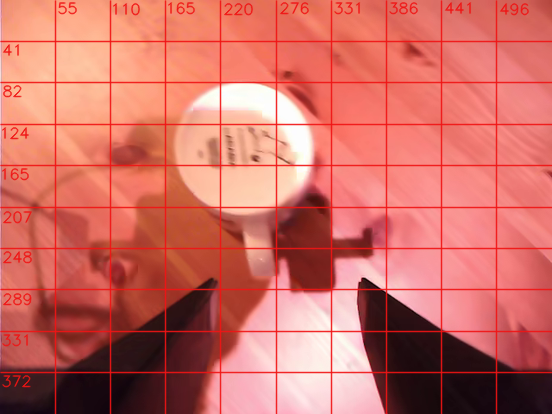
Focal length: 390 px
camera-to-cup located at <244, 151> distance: 20.3 cm.
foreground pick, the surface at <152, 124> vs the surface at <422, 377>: The surface at <422, 377>.
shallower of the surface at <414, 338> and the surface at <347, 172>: The surface at <414, 338>.
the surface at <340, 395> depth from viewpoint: 26.2 cm.
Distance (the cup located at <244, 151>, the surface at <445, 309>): 17.8 cm.
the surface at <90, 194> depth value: 28.1 cm.
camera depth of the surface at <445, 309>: 27.1 cm.
